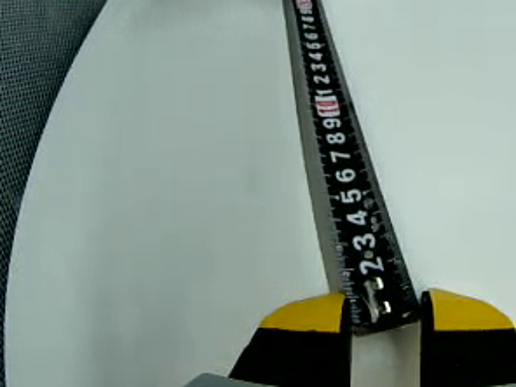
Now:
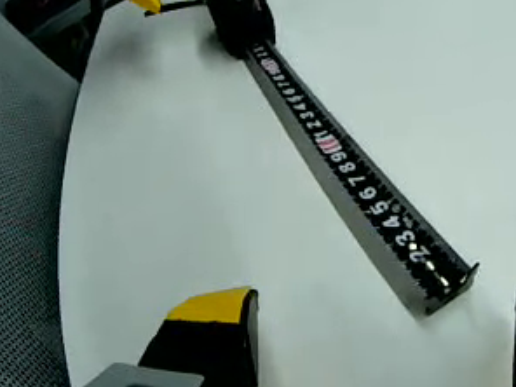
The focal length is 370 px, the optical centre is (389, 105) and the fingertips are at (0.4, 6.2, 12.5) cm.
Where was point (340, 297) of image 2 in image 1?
[274, 281]
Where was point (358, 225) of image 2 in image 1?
[320, 208]
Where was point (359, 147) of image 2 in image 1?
[358, 120]
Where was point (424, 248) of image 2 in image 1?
[380, 261]
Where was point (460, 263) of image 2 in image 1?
[411, 294]
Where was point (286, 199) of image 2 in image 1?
[263, 153]
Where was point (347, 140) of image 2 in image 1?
[349, 108]
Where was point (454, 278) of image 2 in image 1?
[397, 308]
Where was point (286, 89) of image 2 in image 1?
[310, 33]
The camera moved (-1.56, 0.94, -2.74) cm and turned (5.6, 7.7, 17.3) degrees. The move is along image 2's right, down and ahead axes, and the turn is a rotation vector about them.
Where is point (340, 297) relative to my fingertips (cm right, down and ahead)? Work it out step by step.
Same point in image 1: (274, 281)
Lens distortion: large, but it has little effect on this depth
Corrected for the turn = (274, 281) rotated by (-5.6, -7.7, -17.3) degrees = (280, 374)
Shift in y = 374 - 297 = 77 px
Pixels from centre = 374 - 105 = 269 px
Depth = (focal length · move down - pixels from centre · move ahead) / shift = (370 · 0.94 - 269 · (-2.74)) / 77 = (347.8 - (-737.06)) / 77 = 1084.86 / 77 = 14.1 cm
Right of the camera ≈ -2.0 cm
Down from the camera ≈ 8.2 cm
From the fingertips = (right, down, depth) - fingertips = (-2.0, 8.2, 14.1) - (0.4, 6.2, 12.5) = (-2.4, 2.0, 1.6) cm
Would closing now pinch that exact spot? no
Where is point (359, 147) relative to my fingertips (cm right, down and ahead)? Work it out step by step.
Same point in image 1: (358, 120)
Lens distortion: small
Corrected for the turn = (358, 120) rotated by (-5.6, -7.7, -17.3) degrees = (319, 173)
Shift in x = 319 - 359 = -40 px
Pixels from centre = 319 - 389 = -70 px
Depth = (focal length · move right - pixels from centre · move ahead) / shift = (370 · (-1.56) - (-70) · (-2.74)) / (-40) = (-577.2 - 191.8) / (-40) = -769 / (-40) = 19.2 cm
Right of the camera = (x - centre x) · depth / focal length = (359 - 389) · 19.2 / 370 = -1.6 cm
Down from the camera = (y - centre y) · depth / focal length = (147 - 105) · 19.2 / 370 = 2.2 cm
From the fingertips = (right, down, depth) - fingertips = (-1.6, 2.2, 19.2) - (0.4, 6.2, 12.5) = (-2.0, -4.0, 6.7) cm
Would closing now pinch that exact spot? no
